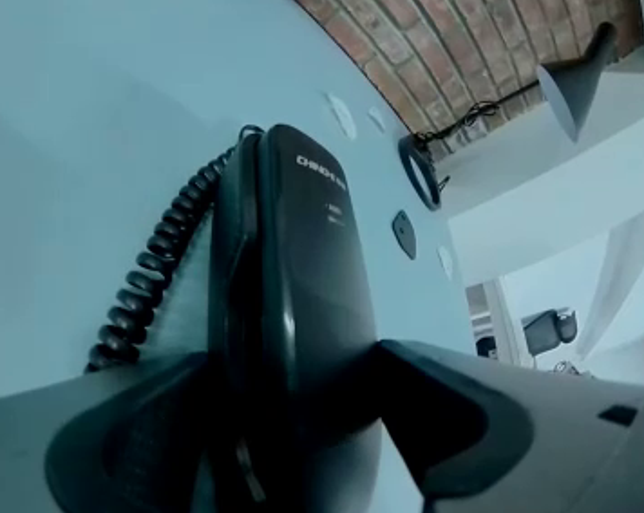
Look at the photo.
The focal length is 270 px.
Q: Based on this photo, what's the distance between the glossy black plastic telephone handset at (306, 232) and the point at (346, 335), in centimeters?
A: 4.5 cm
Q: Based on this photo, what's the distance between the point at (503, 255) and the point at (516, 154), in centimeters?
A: 31.3 cm
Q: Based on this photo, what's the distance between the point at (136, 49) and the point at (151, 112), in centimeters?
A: 5.1 cm
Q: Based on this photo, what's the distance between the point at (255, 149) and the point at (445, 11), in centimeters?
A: 57.3 cm
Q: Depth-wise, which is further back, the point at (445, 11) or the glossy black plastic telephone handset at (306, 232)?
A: The point at (445, 11)
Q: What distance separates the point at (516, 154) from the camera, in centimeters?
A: 55.7 cm
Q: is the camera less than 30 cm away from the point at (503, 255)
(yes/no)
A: No
